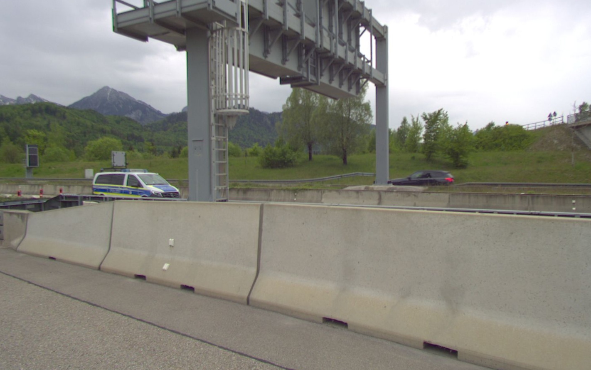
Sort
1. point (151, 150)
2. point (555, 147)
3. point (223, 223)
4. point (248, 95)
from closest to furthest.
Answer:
point (223, 223) → point (248, 95) → point (555, 147) → point (151, 150)

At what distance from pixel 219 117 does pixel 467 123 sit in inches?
1764

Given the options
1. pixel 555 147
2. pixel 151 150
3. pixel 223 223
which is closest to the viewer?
pixel 223 223

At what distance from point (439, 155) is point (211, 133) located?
1875 inches

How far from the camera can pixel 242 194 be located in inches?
1040

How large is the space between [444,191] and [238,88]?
1526 cm

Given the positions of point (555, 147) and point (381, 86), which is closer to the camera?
point (381, 86)

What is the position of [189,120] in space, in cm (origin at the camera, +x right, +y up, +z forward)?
(-245, 145, 965)

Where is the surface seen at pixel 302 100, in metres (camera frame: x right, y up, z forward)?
(0.99, 11.03, 55.75)

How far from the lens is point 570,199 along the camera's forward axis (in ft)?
59.6

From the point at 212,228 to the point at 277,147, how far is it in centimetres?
5444

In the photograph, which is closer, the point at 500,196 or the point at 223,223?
the point at 223,223

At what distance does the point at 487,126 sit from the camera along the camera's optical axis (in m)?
61.3

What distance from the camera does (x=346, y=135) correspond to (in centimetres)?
5192

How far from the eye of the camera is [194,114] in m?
9.60

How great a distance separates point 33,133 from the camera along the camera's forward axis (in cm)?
7525

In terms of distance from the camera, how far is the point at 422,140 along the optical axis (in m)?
52.8

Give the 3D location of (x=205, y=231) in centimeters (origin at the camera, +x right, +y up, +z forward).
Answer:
(-120, -61, 563)

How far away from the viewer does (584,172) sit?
39647 millimetres

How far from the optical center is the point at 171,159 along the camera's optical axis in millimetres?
78941

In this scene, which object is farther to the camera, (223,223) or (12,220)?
(12,220)

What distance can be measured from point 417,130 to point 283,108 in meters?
20.5

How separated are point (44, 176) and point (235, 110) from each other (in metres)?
72.7
